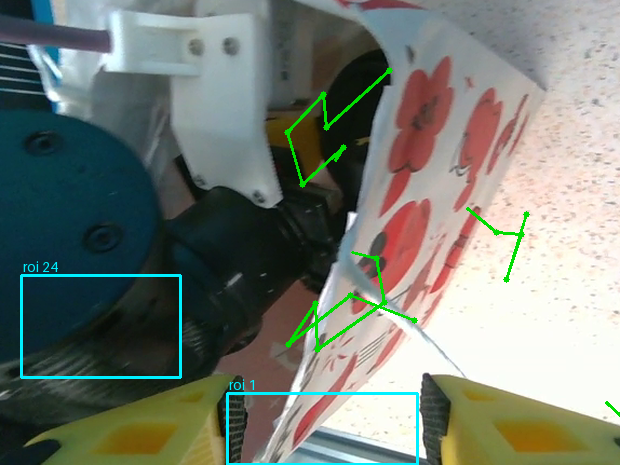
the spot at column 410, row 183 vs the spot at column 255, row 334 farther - The spot at column 255, row 334
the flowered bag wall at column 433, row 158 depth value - 15.1 centimeters
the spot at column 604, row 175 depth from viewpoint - 27.6 centimeters
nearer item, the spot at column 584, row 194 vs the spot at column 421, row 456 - The spot at column 584, row 194
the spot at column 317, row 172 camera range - 27.1 centimeters
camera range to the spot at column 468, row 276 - 34.3 centimeters
